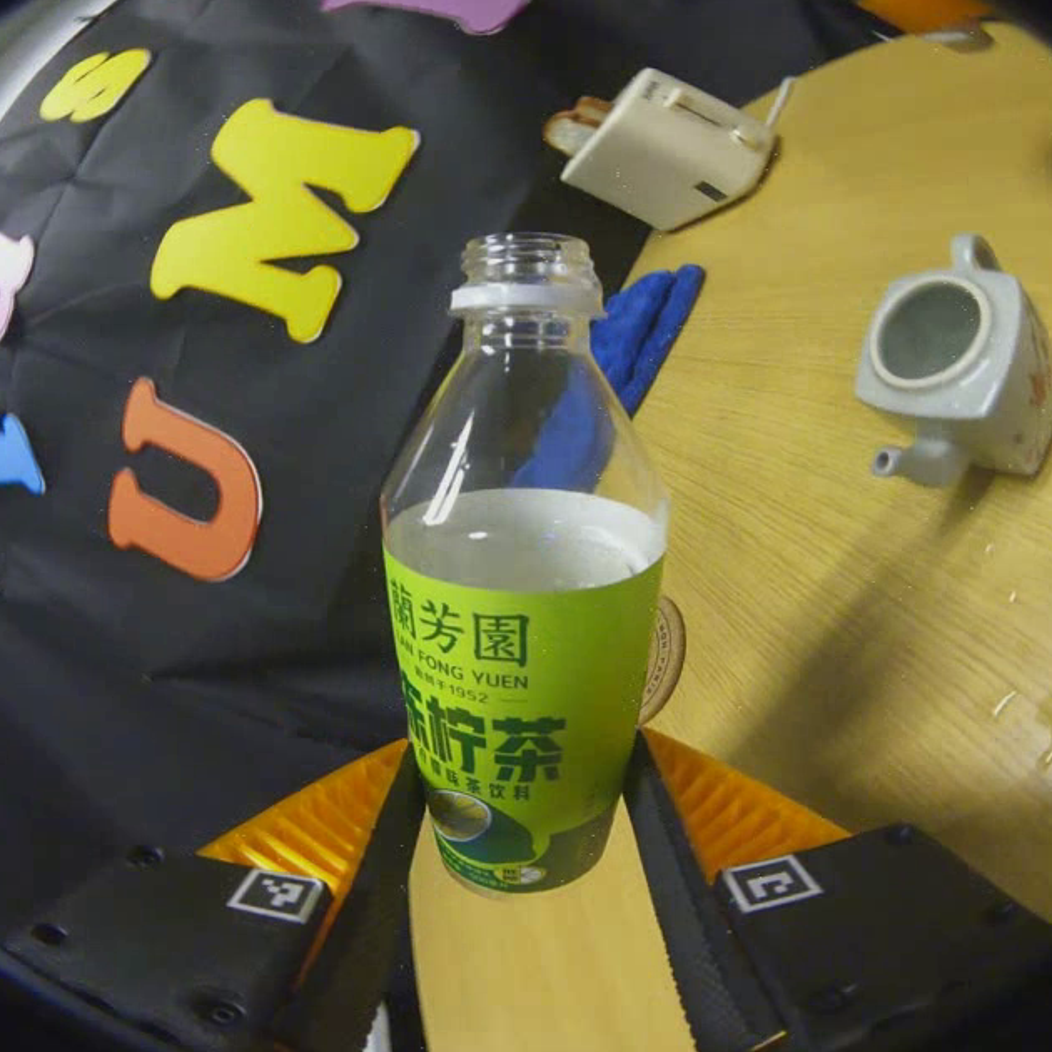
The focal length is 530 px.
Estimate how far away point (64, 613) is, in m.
0.67
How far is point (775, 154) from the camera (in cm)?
34.4
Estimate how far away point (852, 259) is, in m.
0.21
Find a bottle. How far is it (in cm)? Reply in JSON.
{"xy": [525, 505], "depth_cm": 8.7}
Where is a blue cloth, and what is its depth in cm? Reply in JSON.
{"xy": [637, 329], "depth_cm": 42.5}
